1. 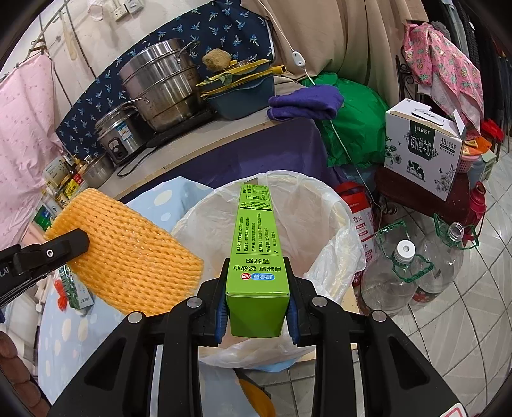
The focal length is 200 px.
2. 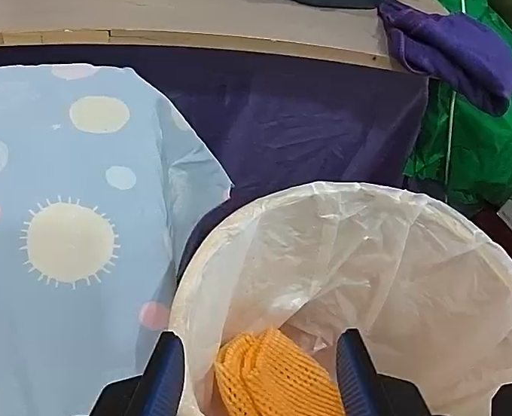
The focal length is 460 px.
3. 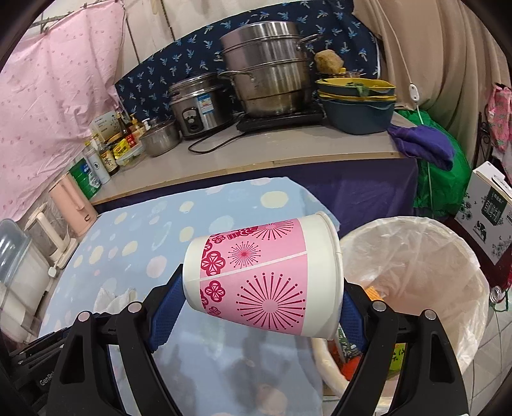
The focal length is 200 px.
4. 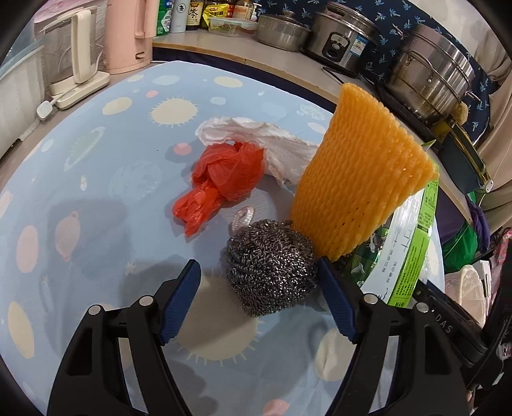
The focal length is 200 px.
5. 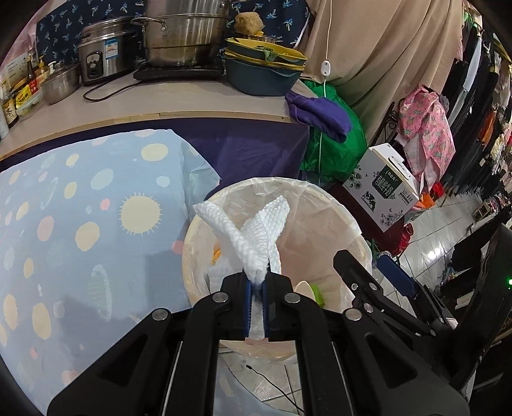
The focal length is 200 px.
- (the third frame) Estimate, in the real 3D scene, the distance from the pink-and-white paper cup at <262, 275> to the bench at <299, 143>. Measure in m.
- about 0.45 m
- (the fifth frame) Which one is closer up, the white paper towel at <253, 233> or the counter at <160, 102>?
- the white paper towel
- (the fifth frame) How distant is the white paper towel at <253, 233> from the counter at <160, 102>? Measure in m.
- about 0.42 m
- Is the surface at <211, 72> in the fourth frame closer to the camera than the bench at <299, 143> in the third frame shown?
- yes
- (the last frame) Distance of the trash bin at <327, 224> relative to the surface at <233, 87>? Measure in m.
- about 0.46 m
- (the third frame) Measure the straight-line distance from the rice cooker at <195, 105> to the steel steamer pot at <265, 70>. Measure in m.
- about 0.32 m
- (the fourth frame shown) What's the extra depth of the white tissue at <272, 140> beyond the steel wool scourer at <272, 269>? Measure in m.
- about 0.05 m
